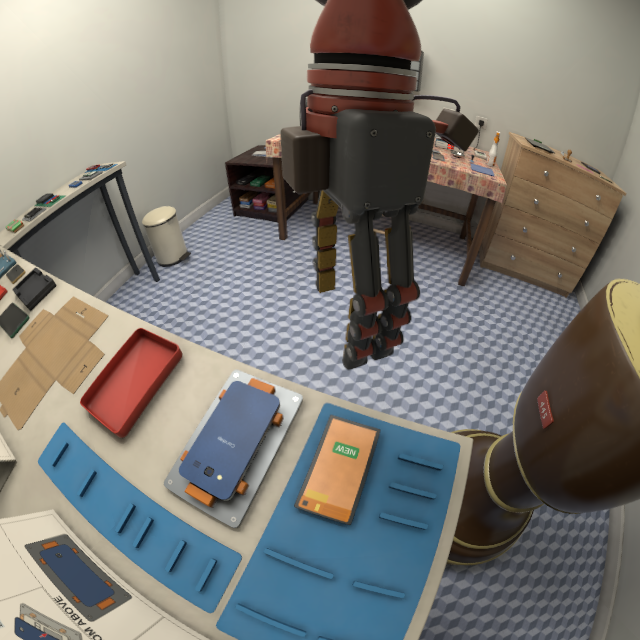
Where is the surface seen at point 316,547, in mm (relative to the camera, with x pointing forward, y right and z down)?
(254, -4, 237)

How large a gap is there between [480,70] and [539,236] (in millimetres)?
1196

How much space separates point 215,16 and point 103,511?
9.937 feet

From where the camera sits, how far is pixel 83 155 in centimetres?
119.8

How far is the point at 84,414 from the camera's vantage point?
0.342 metres

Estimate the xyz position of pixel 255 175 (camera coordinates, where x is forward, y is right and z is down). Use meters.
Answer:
(2.271, -0.533, -1.194)

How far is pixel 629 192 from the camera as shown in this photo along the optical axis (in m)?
1.127

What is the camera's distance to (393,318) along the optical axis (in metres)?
0.212

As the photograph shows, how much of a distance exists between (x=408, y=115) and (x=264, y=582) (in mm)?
399

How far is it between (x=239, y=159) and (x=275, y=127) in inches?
18.82

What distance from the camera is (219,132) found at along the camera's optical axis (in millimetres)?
2233

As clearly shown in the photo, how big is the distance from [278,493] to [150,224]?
6.305ft

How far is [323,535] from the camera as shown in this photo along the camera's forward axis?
0.263m

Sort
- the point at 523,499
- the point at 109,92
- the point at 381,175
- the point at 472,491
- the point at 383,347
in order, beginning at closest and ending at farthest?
1. the point at 381,175
2. the point at 383,347
3. the point at 523,499
4. the point at 472,491
5. the point at 109,92

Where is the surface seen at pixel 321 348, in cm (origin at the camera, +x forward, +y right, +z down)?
(149.0, 0.7, 14.1)

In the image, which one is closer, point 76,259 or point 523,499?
point 523,499

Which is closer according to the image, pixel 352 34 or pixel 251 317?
pixel 352 34

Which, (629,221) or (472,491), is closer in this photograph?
(472,491)

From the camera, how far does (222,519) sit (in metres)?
0.265

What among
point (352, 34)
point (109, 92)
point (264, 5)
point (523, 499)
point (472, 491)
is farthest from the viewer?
point (264, 5)

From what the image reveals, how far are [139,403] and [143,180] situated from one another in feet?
6.611

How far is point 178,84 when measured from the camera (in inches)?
62.38

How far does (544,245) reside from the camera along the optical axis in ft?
5.260
